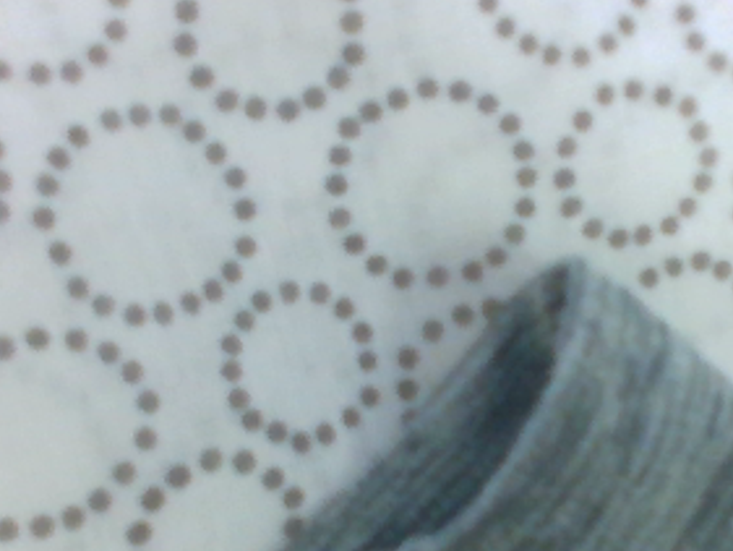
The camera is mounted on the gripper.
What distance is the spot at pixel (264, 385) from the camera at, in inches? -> 5.4 in.
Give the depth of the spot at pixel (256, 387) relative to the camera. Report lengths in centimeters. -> 13.8 cm.
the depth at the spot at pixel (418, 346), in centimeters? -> 14.2 cm.
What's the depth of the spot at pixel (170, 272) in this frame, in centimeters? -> 13.7 cm.
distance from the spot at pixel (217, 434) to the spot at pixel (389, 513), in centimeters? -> 1.7 cm.
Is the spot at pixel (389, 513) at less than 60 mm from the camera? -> No.
